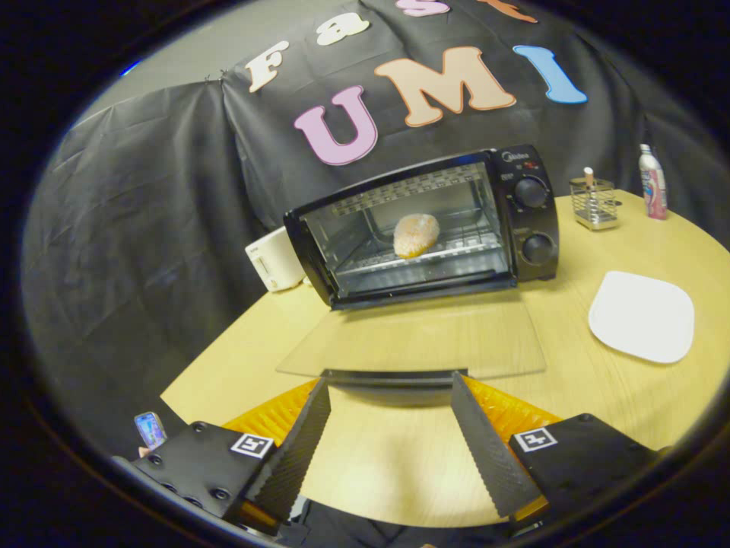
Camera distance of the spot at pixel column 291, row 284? Approximately 64 centimeters.
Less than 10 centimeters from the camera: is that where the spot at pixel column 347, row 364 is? no
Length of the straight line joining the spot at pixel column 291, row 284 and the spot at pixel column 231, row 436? My estimate is 60 centimeters.
